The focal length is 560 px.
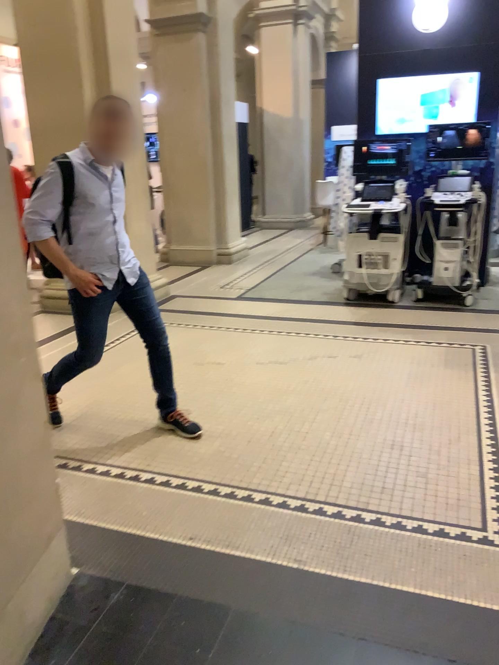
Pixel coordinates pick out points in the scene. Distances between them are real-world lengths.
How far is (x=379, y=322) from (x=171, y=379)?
1992mm

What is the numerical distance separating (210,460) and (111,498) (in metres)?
0.51

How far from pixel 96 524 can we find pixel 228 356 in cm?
207

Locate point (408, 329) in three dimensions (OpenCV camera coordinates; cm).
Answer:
(132, 4, 461)

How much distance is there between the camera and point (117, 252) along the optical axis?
2797 millimetres

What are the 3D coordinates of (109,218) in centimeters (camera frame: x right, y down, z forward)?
(-68, -52, 271)

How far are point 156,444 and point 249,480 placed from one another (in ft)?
1.97

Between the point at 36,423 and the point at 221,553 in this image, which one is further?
the point at 221,553

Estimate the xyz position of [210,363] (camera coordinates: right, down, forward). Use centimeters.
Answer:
(-28, 28, 404)

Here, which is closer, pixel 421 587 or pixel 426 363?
pixel 421 587

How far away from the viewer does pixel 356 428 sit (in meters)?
2.98

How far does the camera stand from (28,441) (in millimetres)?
1668

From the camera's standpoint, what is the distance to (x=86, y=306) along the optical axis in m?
2.71

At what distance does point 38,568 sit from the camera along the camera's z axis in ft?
5.66

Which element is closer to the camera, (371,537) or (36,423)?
(36,423)

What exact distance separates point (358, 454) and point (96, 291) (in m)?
1.50

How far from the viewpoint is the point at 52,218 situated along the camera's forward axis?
256 centimetres

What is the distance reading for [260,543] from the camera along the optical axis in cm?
212

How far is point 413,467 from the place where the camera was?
2576 mm

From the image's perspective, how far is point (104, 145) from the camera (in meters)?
2.58

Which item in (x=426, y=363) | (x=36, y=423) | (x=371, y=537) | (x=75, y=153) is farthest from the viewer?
(x=426, y=363)

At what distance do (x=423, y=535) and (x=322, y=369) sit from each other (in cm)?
184

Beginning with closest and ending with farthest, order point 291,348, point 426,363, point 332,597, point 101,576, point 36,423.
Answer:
point 36,423 < point 332,597 < point 101,576 < point 426,363 < point 291,348
